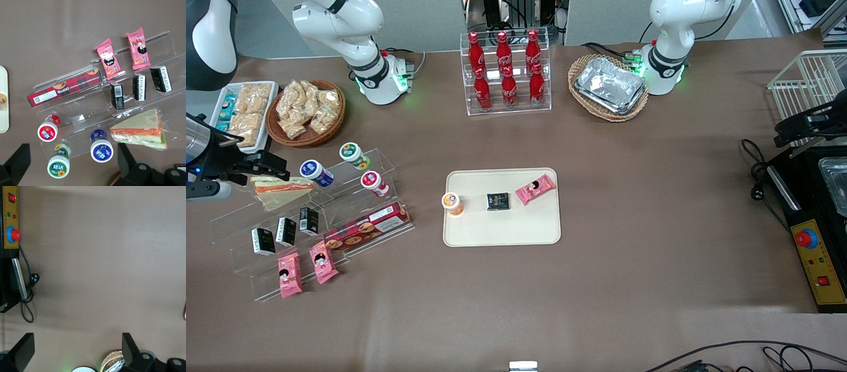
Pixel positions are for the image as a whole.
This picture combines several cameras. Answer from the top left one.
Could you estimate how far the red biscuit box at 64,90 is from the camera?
0.456 m
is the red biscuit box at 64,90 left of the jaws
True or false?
True
